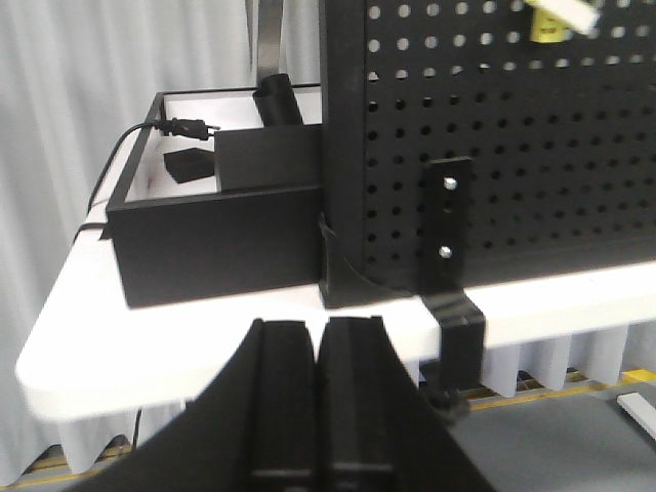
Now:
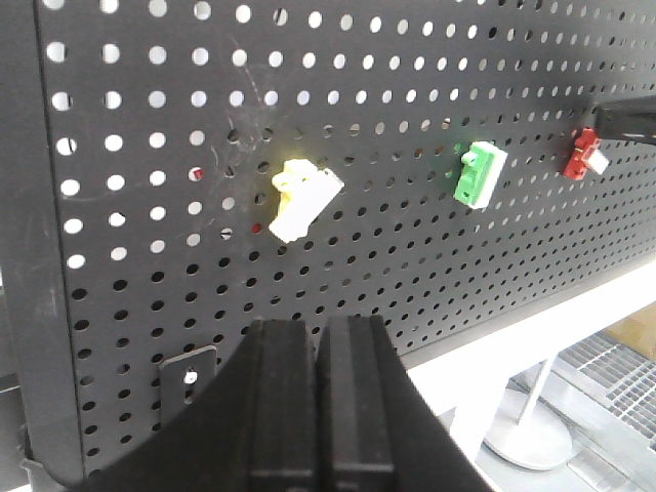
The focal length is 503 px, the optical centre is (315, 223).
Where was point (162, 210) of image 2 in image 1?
[436, 7]
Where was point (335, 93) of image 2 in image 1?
out of view
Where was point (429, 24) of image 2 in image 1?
out of view
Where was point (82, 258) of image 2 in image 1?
[378, 44]
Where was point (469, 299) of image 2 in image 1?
out of view
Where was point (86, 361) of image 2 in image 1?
[373, 144]
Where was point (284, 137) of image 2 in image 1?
out of view
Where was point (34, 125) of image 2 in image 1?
out of view
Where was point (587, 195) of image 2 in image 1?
out of view
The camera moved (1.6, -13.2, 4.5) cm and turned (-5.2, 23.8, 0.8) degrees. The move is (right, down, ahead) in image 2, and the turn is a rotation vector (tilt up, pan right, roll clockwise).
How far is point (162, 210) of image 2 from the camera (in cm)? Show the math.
In image 1: (436, 7)
Lens distortion: small
With the camera's turn undone = (436, 7) rotated by (5.2, -23.8, -0.8) degrees = (221, -47)
Disparity in y = -47 - 210 = -257 px
Pixels from centre = -47 - 223 = -270 px
Depth = (focal length * move down - pixels from centre * move ahead) / disparity = (503 * (-13.2) - (-270) * 4.5) / (-257) = (-6639.6 - (-1215)) / (-257) = -5424.6 / (-257) = 21.1 cm
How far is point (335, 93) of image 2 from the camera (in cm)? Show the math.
In image 1: out of view, so can't triangulate
Depth ≈ 23.2 cm
